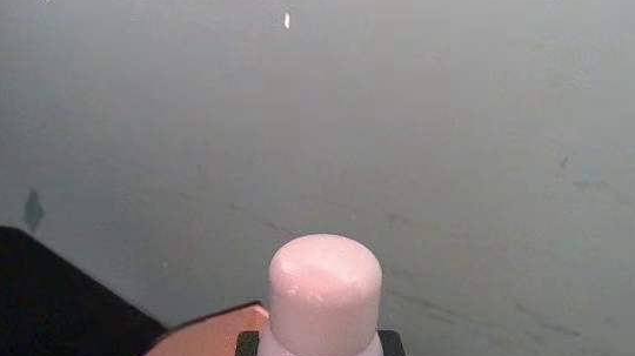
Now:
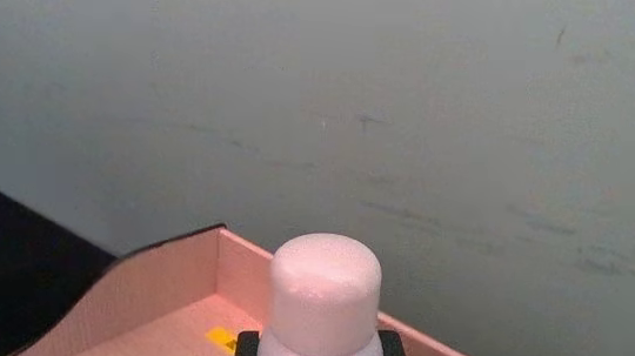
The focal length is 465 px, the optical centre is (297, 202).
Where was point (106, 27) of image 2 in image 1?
[162, 111]
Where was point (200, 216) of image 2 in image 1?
[232, 286]
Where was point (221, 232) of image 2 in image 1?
[256, 309]
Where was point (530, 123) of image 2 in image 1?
[540, 235]
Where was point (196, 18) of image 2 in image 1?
[245, 113]
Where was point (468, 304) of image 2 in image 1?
out of view
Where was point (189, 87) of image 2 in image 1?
[233, 170]
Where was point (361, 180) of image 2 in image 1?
[386, 269]
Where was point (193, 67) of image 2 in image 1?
[238, 154]
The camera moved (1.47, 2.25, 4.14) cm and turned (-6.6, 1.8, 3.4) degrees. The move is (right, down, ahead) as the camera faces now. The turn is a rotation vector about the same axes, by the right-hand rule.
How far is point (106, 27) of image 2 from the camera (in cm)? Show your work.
In image 1: (162, 111)
Lens distortion: small
Corrected for the turn = (162, 111) rotated by (6.6, -1.8, -3.4) degrees = (135, 62)
Parallax in y = 62 - 27 = 35 px
Pixels from centre = 62 - 202 = -140 px
Depth = (focal length * move down - pixels from centre * move ahead) / parallax = (465 * 2.25 - (-140) * 4.14) / 35 = (1046.25 - (-579.6)) / 35 = 1625.85 / 35 = 46.5 cm
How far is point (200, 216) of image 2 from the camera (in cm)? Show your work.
In image 1: (232, 286)
Lens distortion: small
Corrected for the turn = (232, 286) rotated by (6.6, -1.8, -3.4) degrees = (222, 236)
Parallax in x = 222 - 200 = 22 px
Pixels from centre = 222 - 297 = -75 px
Depth = (focal length * move right - pixels from centre * move ahead) / parallax = (465 * 1.47 - (-75) * 4.14) / 22 = (683.55 - (-310.5)) / 22 = 994.05 / 22 = 45.2 cm
